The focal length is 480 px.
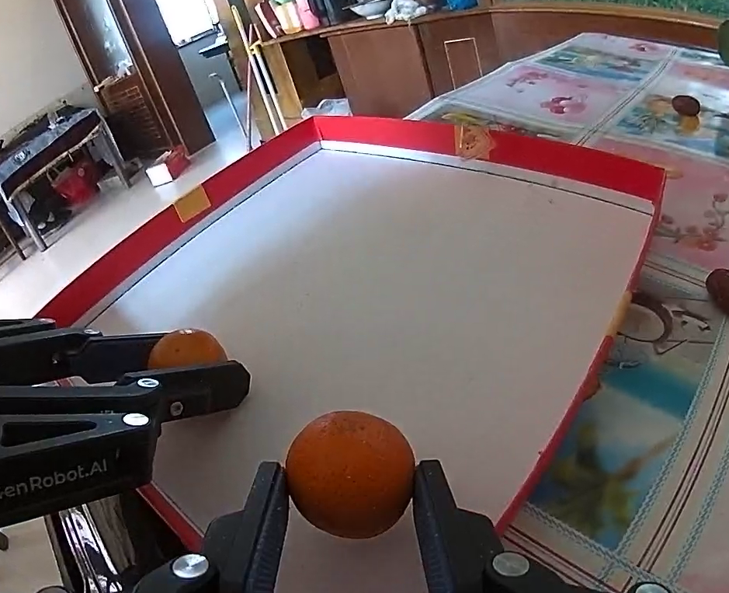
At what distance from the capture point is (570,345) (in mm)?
171

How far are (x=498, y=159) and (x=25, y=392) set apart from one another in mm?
269

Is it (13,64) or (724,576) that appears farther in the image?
(13,64)

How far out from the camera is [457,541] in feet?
0.277

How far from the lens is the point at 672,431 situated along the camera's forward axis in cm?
13.4

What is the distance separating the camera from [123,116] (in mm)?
3571

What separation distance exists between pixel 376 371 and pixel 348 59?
5.463 ft

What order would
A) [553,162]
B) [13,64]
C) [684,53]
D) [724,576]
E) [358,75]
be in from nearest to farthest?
[724,576], [553,162], [684,53], [358,75], [13,64]

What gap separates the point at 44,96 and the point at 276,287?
4854 mm

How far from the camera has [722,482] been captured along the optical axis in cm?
11.3

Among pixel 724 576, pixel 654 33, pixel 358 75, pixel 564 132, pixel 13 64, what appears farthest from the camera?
pixel 13 64

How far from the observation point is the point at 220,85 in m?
3.541

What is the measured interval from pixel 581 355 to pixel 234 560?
0.142 meters

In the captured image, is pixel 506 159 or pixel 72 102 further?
pixel 72 102

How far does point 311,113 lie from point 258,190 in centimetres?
175.4

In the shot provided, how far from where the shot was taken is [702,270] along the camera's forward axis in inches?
7.47

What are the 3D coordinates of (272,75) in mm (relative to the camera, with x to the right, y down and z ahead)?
(-407, -1011, 1988)

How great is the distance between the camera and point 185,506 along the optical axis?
0.150m

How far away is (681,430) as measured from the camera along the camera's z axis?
13.3 centimetres

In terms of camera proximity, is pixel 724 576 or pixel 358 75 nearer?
pixel 724 576

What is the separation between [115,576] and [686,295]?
25.8 cm

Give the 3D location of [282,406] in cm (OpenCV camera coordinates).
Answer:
(-3.2, 4.2, 17.8)

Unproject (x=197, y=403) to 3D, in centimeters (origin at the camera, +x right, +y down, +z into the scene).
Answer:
(-5.8, 3.7, 15.7)
